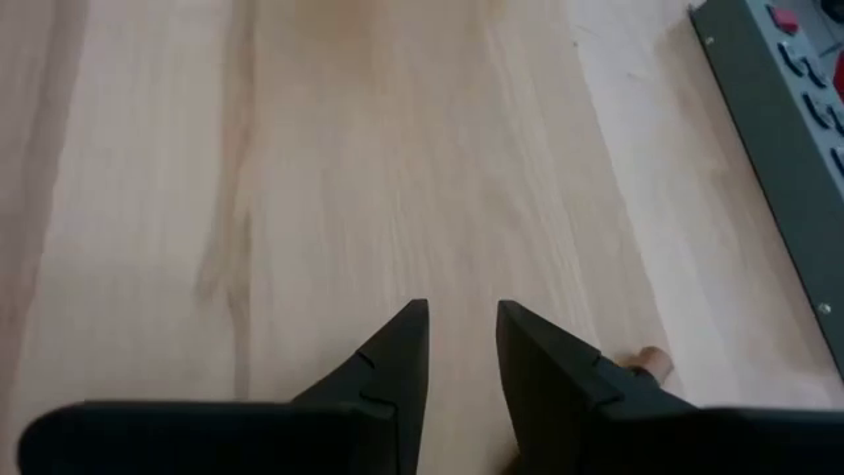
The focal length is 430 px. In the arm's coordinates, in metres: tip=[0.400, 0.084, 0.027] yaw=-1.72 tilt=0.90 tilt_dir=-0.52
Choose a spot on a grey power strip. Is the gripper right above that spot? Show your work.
Grey power strip: at (783, 103)
Spot straight below the gripper: (411, 341)
Error right in the picture ≈ 0.285 m
Error up in the picture ≈ 0.201 m
Picture right, in the arm's axes = (cos(yaw), sin(yaw)) = (cos(-1.72), sin(-1.72)) = (-0.149, -0.989)
Picture up, in the arm's axes = (-sin(yaw), cos(yaw)) = (0.989, -0.149)
Move = error right × picture right + error up × picture up = 0.285 × (-0.149, -0.989) + 0.201 × (0.989, -0.149) = (0.156, -0.312) m
Goal = tip + move = (0.400, 0.084) + (0.156, -0.312) = (0.556, -0.228) m
Length of the move = √(0.156² + (-0.312)²) = 0.349 m
Lined up (within 0.02 m)? 0.349 ≥ 0.02, so no
